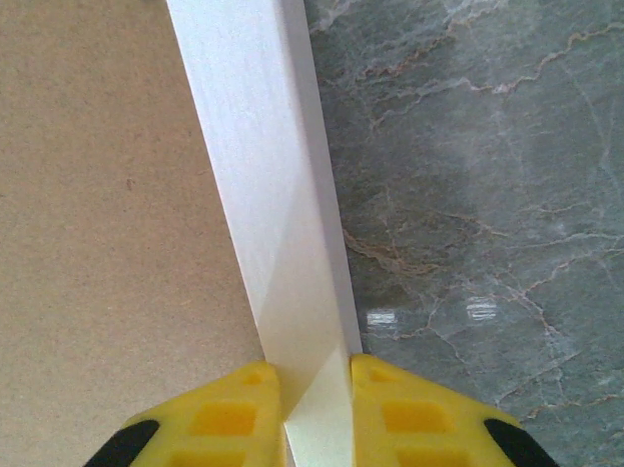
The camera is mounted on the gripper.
how far away is the surface at [398, 317] from the camera in this shot
Round it. roughly 11cm
Compute the depth of the surface at [440, 413] in camera coordinates. Round it. roughly 7cm
what is distance of the surface at [541, 78] to the camera
Round it. roughly 8cm
